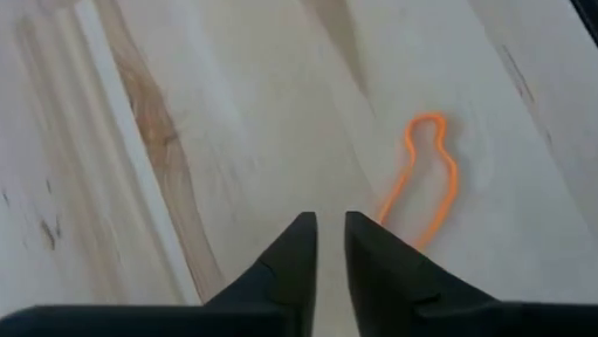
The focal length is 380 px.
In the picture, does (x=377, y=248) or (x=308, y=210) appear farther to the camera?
(x=308, y=210)

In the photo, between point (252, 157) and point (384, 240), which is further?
point (252, 157)

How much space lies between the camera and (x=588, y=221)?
0.575 ft

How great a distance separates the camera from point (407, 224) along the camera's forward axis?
0.561 feet

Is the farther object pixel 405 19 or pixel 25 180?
pixel 405 19

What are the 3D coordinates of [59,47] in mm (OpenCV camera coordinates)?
(-113, -57, 177)

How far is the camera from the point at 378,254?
77mm

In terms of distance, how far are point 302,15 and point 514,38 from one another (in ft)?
0.35

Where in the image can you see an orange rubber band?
(420,179)

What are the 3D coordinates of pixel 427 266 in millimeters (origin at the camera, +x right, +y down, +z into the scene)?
(24, 19, 72)

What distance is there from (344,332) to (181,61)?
0.14 m

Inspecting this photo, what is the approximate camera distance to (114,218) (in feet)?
0.54

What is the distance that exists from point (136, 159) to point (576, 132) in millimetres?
209

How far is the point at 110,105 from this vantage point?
17.4 cm

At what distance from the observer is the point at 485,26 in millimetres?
189

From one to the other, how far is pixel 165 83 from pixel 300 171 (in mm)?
75

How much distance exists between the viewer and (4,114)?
0.17 meters

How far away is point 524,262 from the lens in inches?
6.72
